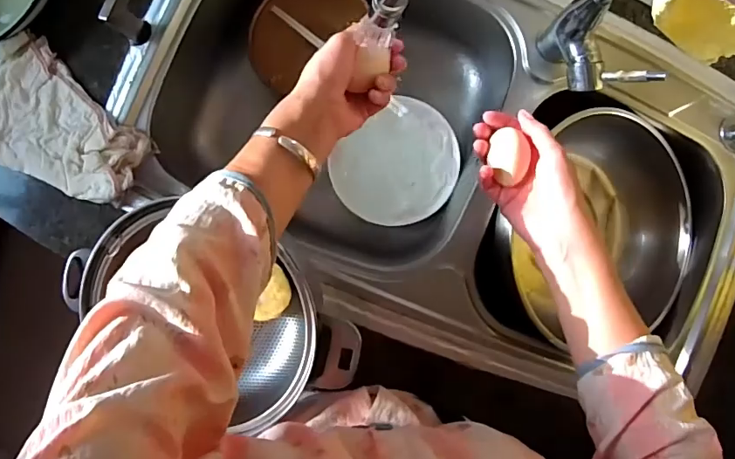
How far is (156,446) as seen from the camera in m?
0.244

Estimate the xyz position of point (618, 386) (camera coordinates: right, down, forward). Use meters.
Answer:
(0.195, 0.126, 0.373)

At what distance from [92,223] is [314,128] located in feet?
1.195

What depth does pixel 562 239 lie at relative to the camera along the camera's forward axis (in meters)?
0.426

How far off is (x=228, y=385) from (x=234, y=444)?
0.061 metres

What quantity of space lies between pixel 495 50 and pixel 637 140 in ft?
0.755

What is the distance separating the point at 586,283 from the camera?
41.1 centimetres

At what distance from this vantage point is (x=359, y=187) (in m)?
0.735

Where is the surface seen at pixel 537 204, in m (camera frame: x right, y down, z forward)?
(0.147, -0.020, 0.447)

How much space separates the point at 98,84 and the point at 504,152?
0.491 m

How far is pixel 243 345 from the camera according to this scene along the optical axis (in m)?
0.348

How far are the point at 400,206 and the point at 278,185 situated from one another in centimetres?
37.3

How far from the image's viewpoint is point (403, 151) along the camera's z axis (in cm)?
73.8

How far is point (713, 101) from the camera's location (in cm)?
56.3

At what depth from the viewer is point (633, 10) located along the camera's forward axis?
0.571 metres

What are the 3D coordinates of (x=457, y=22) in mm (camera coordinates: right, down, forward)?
(126, -285, 693)

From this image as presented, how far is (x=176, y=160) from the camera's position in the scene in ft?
2.388
